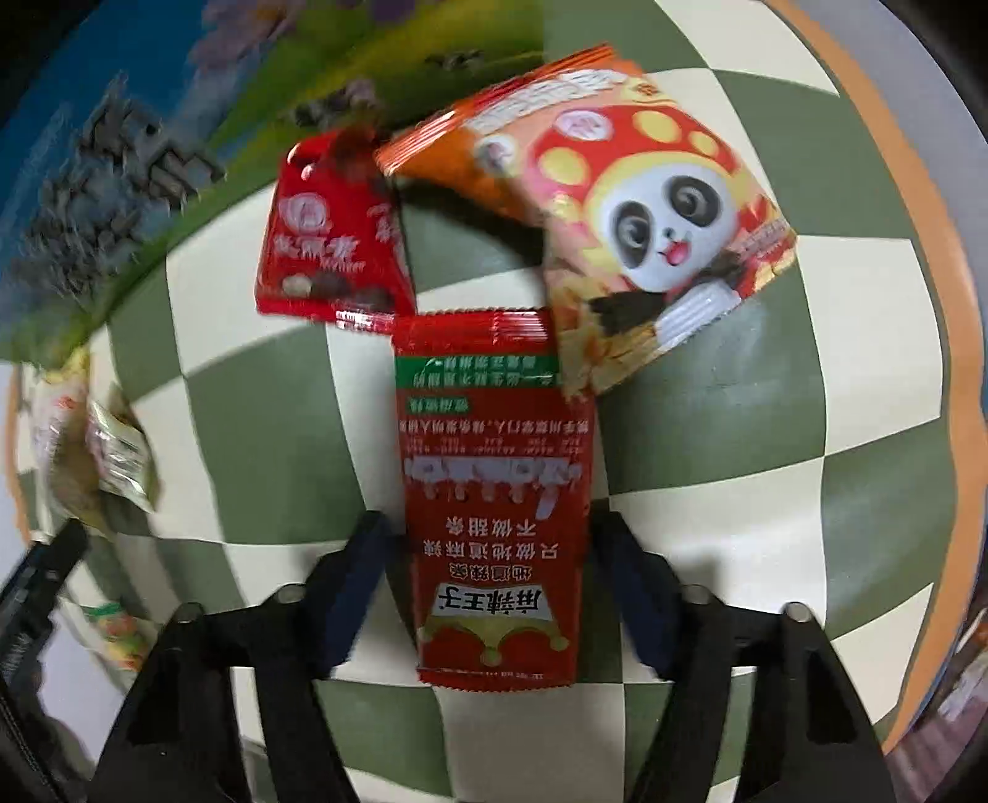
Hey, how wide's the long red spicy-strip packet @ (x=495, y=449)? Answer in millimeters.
54 millimeters

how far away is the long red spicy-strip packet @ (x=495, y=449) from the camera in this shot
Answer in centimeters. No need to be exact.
11 centimeters

